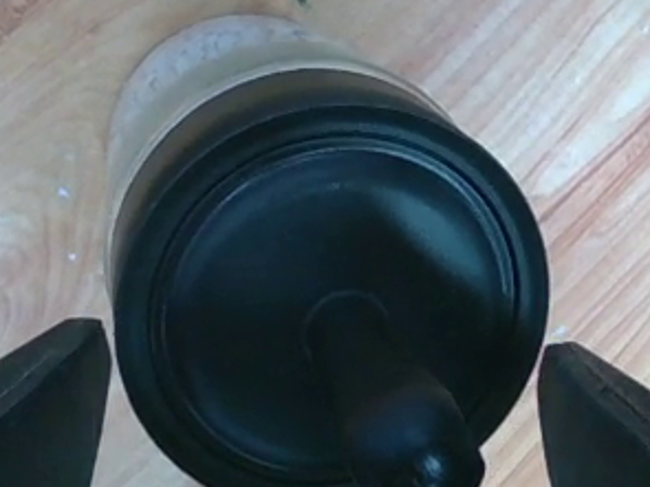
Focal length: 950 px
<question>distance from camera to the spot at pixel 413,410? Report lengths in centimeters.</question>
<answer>Roughly 9.5 cm.</answer>
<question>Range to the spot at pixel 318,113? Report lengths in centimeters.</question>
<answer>Roughly 12.1 cm.</answer>
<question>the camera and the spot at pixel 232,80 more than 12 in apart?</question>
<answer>No.</answer>
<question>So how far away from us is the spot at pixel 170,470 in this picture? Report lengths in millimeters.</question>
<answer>Roughly 255 mm.</answer>
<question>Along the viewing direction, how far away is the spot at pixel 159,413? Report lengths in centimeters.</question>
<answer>Roughly 12.8 cm.</answer>
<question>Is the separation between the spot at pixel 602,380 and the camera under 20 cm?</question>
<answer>Yes.</answer>
